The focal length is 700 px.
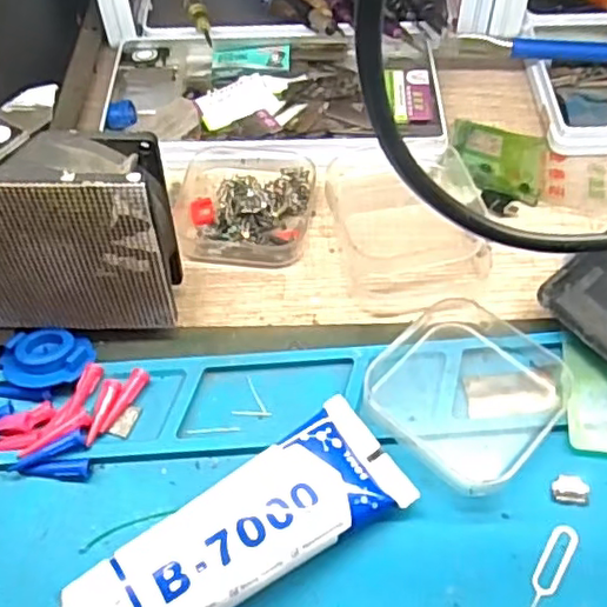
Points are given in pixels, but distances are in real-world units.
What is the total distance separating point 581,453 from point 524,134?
181 millimetres

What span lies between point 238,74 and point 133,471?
23.4 cm

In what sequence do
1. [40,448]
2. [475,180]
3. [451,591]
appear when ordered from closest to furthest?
[451,591], [40,448], [475,180]

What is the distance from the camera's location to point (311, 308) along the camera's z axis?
0.307 m

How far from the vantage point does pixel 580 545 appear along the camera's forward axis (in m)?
0.240

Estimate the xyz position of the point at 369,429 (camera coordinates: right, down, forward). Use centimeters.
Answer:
(2.4, 4.7, 26.0)

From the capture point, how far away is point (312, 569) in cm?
23.6

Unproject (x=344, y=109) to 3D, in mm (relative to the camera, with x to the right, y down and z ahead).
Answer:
(21, -102, 370)

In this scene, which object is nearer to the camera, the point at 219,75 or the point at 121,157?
the point at 121,157

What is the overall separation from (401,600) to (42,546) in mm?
123

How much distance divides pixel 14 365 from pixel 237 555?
0.121 meters

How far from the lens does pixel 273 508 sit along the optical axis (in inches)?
9.04

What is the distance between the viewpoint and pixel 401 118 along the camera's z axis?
36.9 cm

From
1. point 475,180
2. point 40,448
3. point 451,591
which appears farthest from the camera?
point 475,180

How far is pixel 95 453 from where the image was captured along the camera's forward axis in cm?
25.9

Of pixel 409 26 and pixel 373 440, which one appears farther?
pixel 409 26

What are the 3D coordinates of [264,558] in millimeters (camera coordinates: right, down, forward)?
(-12, 80, 223)

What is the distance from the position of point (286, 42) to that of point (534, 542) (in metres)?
0.297

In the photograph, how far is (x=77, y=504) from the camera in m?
0.251

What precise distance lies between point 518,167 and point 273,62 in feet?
0.485

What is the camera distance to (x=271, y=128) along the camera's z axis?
0.366m

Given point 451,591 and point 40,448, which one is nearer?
point 451,591

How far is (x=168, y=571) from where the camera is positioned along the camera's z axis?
0.698 feet
